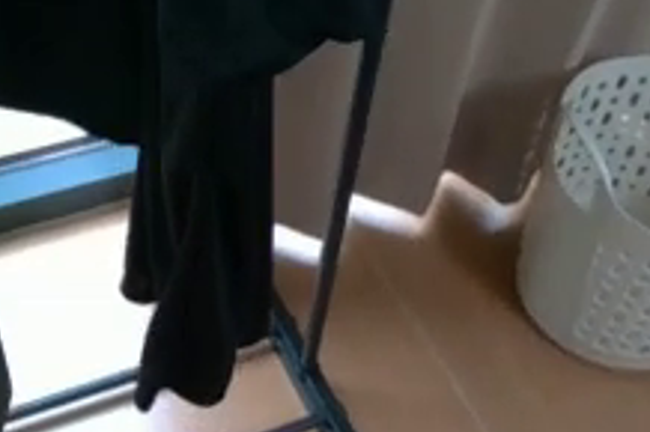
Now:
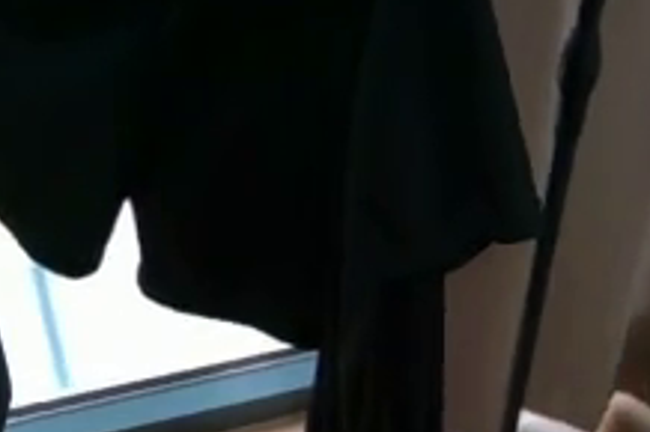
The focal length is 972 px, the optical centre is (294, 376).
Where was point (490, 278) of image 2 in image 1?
[319, 61]
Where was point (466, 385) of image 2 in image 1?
[296, 171]
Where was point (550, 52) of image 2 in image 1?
out of view
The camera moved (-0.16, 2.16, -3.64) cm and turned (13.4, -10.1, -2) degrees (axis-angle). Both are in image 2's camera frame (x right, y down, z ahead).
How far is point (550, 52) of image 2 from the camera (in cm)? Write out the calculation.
Same point in image 1: out of view, so can't triangulate
Depth by eye ≈ 105.4 cm
